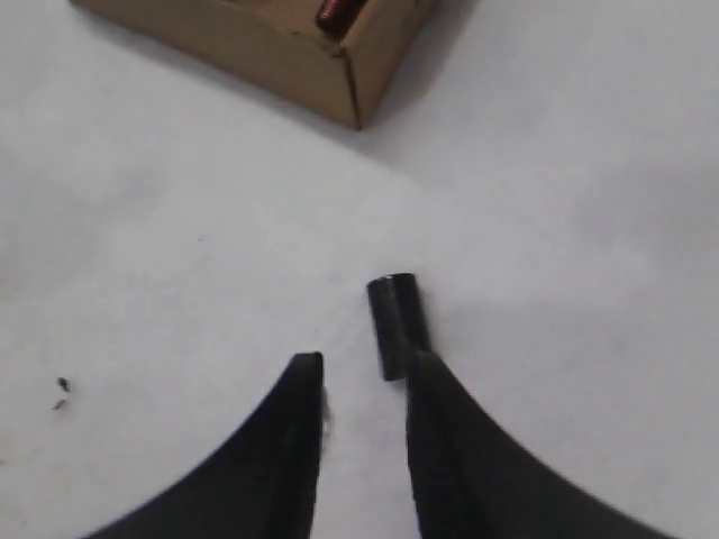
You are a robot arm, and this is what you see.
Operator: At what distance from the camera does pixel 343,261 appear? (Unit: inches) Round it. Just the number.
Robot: 8
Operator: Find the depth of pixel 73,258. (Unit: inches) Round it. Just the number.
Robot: 8
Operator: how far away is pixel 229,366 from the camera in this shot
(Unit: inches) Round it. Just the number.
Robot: 8
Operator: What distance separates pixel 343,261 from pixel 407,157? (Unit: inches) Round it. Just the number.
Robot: 2
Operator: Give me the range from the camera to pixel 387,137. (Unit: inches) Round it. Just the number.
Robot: 8
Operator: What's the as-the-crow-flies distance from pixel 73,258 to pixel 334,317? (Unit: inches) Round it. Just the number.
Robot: 4
